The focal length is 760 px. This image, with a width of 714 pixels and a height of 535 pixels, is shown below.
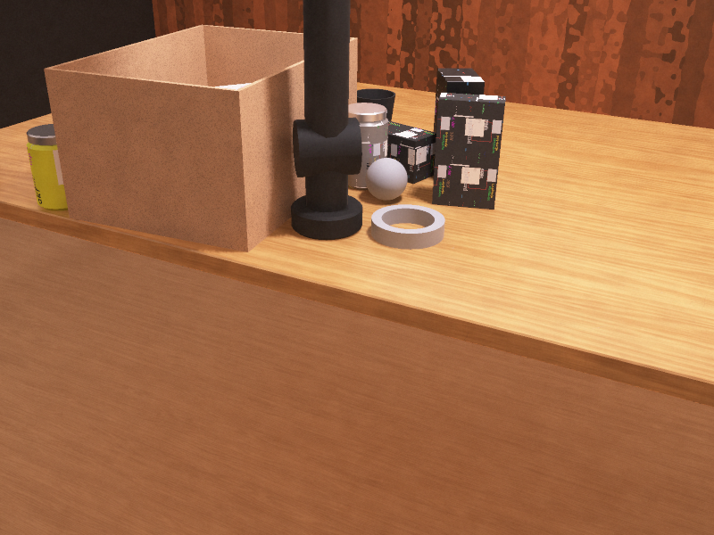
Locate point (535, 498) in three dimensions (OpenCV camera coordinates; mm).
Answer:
(450, 582, 1901)

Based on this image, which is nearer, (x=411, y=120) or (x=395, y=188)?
(x=395, y=188)

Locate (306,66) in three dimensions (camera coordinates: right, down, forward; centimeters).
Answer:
(-6.6, -26.2, 98.6)

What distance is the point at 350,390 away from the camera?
7.531 feet

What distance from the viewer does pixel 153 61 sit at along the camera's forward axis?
1234 millimetres

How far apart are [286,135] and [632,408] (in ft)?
5.24

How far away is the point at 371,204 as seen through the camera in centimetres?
118.8

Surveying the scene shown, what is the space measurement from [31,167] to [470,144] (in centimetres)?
65.5

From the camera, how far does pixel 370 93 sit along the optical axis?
1455 millimetres

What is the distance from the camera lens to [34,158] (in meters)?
1.11

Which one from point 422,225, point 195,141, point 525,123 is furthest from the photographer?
point 525,123

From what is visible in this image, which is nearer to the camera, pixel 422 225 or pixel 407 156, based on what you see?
pixel 422 225

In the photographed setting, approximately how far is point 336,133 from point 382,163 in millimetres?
167

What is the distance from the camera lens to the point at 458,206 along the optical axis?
1184mm

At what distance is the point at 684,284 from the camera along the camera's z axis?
961mm

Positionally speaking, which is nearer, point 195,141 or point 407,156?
point 195,141

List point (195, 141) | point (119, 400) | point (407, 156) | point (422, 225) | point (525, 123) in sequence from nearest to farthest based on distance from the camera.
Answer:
point (195, 141) → point (422, 225) → point (407, 156) → point (525, 123) → point (119, 400)

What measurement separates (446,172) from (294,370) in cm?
135.5

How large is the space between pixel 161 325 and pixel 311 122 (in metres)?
1.76

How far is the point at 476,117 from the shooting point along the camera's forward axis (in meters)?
1.12

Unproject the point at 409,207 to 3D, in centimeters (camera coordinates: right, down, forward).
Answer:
(7.7, -8.9, 111.7)

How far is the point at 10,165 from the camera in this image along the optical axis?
52.26 inches

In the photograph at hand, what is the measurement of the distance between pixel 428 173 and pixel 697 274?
0.48m
